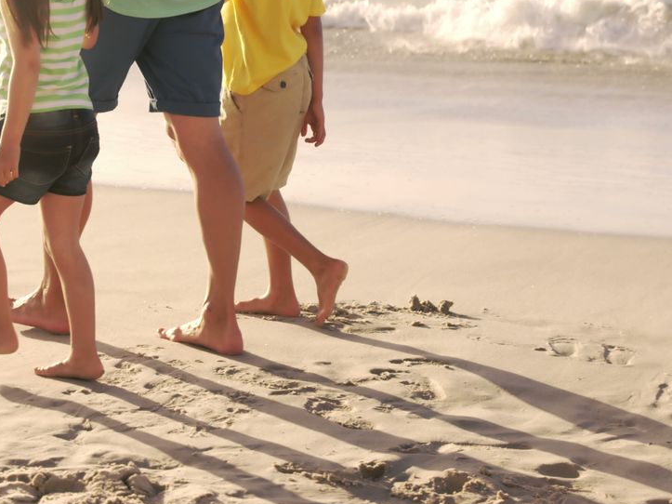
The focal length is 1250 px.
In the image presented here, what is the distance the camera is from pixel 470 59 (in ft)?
38.1

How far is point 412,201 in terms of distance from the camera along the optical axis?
590 centimetres

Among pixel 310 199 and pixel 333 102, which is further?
pixel 333 102

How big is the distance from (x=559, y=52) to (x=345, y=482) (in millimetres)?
9649

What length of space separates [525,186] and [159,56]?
9.81 ft

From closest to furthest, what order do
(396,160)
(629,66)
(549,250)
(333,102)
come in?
(549,250), (396,160), (333,102), (629,66)

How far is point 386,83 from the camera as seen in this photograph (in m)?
10.1

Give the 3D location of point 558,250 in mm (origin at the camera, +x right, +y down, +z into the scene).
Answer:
(898, -6, 5056)

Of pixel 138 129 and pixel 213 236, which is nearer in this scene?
pixel 213 236

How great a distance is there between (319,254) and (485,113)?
15.6 feet

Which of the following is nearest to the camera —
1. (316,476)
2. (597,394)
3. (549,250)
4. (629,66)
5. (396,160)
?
(316,476)

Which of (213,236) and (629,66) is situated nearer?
(213,236)

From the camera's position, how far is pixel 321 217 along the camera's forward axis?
555 cm

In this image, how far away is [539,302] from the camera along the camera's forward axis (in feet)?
14.4

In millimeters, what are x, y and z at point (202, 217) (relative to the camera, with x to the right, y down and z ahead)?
(-398, -104, 3718)

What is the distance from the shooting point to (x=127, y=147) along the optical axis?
722 centimetres

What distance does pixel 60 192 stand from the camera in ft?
10.9

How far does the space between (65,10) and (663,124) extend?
225 inches

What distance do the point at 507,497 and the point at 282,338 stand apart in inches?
50.9

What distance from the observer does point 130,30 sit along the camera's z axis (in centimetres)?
353

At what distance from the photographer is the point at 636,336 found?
159 inches

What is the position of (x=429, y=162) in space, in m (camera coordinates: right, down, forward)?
(0.51, -0.49, 6.83)

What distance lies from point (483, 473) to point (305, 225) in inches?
104
